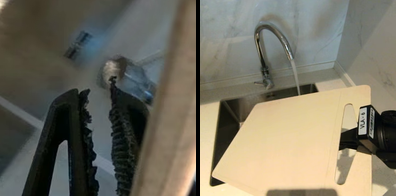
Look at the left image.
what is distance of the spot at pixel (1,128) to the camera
About 675 mm.
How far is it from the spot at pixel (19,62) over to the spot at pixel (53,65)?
About 62 mm.
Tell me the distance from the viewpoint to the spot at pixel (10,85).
About 712 mm.
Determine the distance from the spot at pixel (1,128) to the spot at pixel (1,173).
About 78 mm.
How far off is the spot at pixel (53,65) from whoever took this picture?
About 696 mm.
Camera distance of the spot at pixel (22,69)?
About 707 mm.
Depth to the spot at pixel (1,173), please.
About 632 mm.
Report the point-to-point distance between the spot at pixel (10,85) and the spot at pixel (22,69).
About 34 mm.
